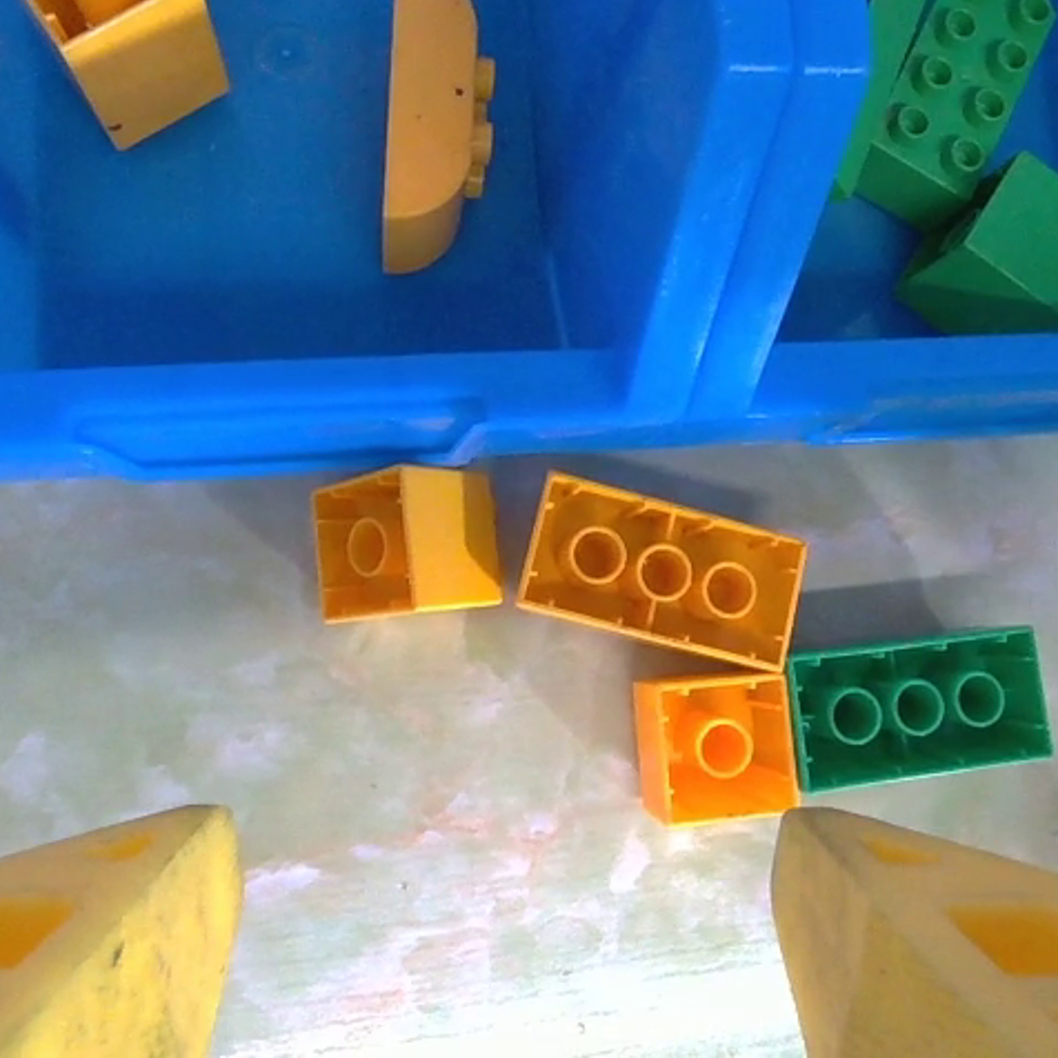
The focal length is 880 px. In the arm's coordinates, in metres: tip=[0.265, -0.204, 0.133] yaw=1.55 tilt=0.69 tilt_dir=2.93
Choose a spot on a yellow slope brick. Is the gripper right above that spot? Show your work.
Yellow slope brick: at (407, 545)
Where the gripper would land: (431, 727)
Error right in the image: about -0.008 m
Error up in the image: about 0.040 m
Image right, in the arm's axes = (cos(yaw), sin(yaw)) = (cos(1.55), sin(1.55)) = (0.021, 1.000)
Image up, in the arm's axes = (-sin(yaw), cos(yaw)) = (-1.000, 0.021)
Move = error right * image right + error up * image up = -0.008 * (0.021, 1.000) + 0.040 * (-1.000, 0.021) = (-0.040, -0.007) m
Target = tip + move = (0.265, -0.204) + (-0.040, -0.007) = (0.225, -0.211) m
Length of the move = sqrt((-0.040)^2 + (-0.007)^2) = 0.041 m
Lined up (within 0.02 m)? 0.041 >= 0.02, so no
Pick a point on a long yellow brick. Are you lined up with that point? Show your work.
Long yellow brick: at (663, 570)
Where the gripper would land: (431, 727)
Error right in the image: about 0.052 m
Error up in the image: about 0.037 m
Image right, in the arm's axes = (cos(yaw), sin(yaw)) = (cos(1.55), sin(1.55)) = (0.021, 1.000)
Image up, in the arm's axes = (-sin(yaw), cos(yaw)) = (-1.000, 0.021)
Move = error right * image right + error up * image up = 0.052 * (0.021, 1.000) + 0.037 * (-1.000, 0.021) = (-0.036, 0.053) m
Target = tip + move = (0.265, -0.204) + (-0.036, 0.053) = (0.229, -0.151) m
Length of the move = sqrt((-0.036)^2 + 0.053^2) = 0.064 m
Lined up (within 0.02 m)? 0.064 >= 0.02, so no
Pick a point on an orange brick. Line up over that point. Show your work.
Orange brick: at (712, 747)
Where the gripper would land: (431, 727)
Error right in the image: about 0.063 m
Error up in the image: about -0.004 m
Image right, in the arm's axes = (cos(yaw), sin(yaw)) = (cos(1.55), sin(1.55)) = (0.021, 1.000)
Image up, in the arm's axes = (-sin(yaw), cos(yaw)) = (-1.000, 0.021)
Move = error right * image right + error up * image up = 0.063 * (0.021, 1.000) + (-0.004) * (-1.000, 0.021) = (0.005, 0.063) m
Target = tip + move = (0.265, -0.204) + (0.005, 0.063) = (0.270, -0.141) m
Length of the move = sqrt(0.005^2 + 0.063^2) = 0.063 m
Lined up before moving (within 0.02 m)? 0.063 >= 0.02, so no
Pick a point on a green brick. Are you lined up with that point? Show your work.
Green brick: at (919, 707)
Where the gripper would land: (431, 727)
Error right in the image: about 0.116 m
Error up in the image: about 0.005 m
Image right, in the arm's axes = (cos(yaw), sin(yaw)) = (cos(1.55), sin(1.55)) = (0.021, 1.000)
Image up, in the arm's axes = (-sin(yaw), cos(yaw)) = (-1.000, 0.021)
Move = error right * image right + error up * image up = 0.116 * (0.021, 1.000) + 0.005 * (-1.000, 0.021) = (-0.003, 0.116) m
Target = tip + move = (0.265, -0.204) + (-0.003, 0.116) = (0.262, -0.088) m
Length of the move = sqrt((-0.003)^2 + 0.116^2) = 0.116 m
Lined up (within 0.02 m)? 0.116 >= 0.02, so no
